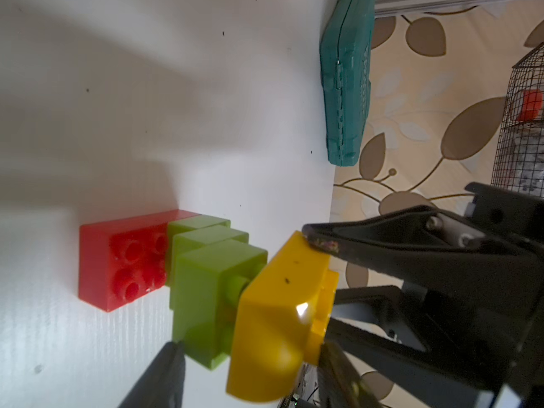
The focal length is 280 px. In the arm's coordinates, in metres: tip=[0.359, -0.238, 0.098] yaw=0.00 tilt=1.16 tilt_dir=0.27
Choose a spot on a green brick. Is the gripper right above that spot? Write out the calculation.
Green brick: pixel (203, 285)
Spot straight below the gripper: (122, 310)
Error right in the image ~ -0.004 m
Error up in the image ~ 0.023 m
Image right, in the arm's axes = (cos(yaw), sin(yaw)) = (cos(0.00), sin(0.00)) = (1.000, 0.000)
Image up, in the arm's axes = (-sin(yaw), cos(yaw)) = (0.000, 1.000)
Move = error right * image right + error up * image up = -0.004 * (1.000, 0.000) + 0.023 * (0.000, 1.000) = (-0.004, 0.023) m
Target = tip + move = (0.359, -0.238) + (-0.004, 0.023) = (0.355, -0.215) m
Distance to move = sqrt((-0.004)**2 + 0.023**2) = 0.023 m
Lined up (within 0.02 m)? 0.023 >= 0.02, so no
